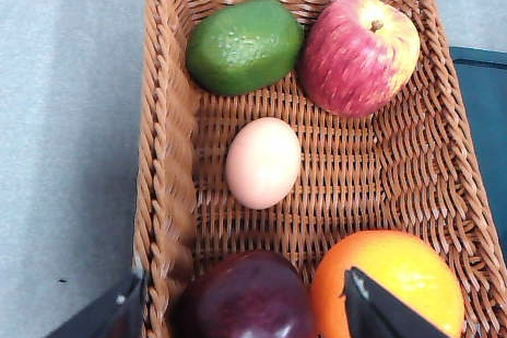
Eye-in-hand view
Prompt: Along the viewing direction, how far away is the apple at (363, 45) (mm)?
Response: Around 293 mm.

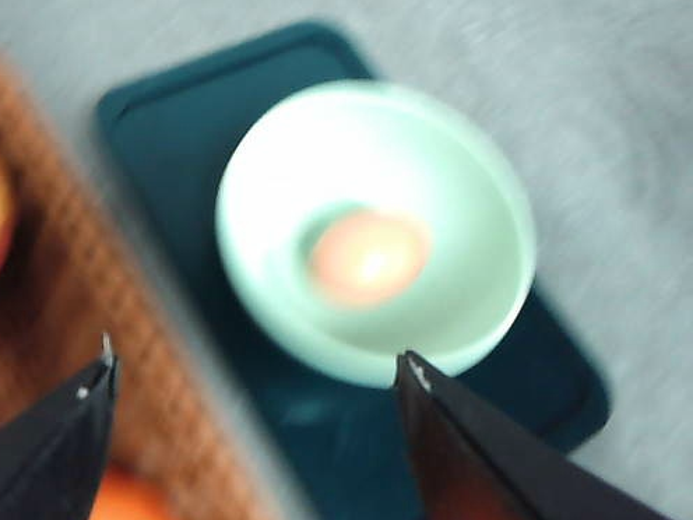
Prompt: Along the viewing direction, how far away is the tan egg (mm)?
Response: Around 300 mm.

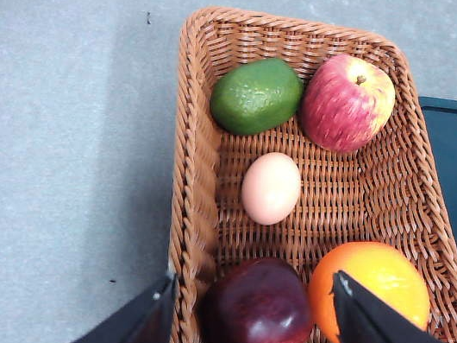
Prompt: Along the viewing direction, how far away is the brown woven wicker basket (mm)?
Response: Around 331 mm.

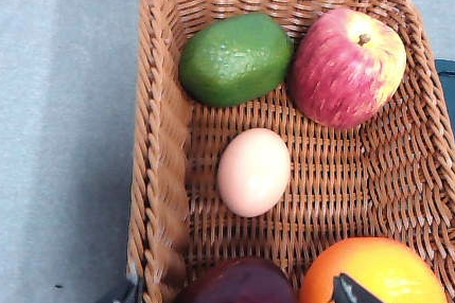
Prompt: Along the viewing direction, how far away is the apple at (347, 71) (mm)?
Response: Around 295 mm.

